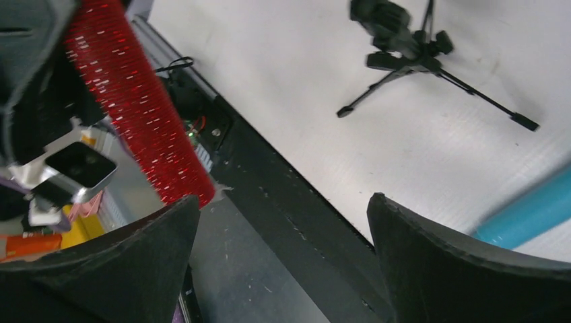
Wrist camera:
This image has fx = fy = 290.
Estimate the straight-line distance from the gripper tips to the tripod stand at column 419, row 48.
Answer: 19.2 centimeters
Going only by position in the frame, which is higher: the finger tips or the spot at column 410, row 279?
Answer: the finger tips
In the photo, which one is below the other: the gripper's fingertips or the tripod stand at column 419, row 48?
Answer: the gripper's fingertips
